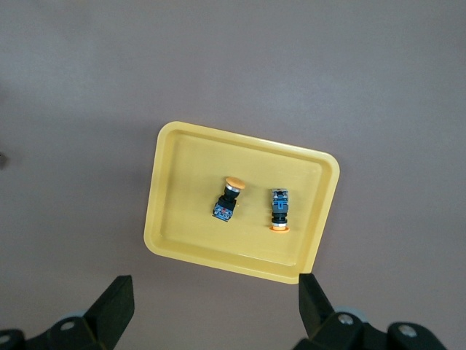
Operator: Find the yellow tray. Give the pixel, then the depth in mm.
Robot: (x=175, y=219), 563 millimetres
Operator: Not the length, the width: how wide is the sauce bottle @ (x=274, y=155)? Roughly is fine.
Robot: not found
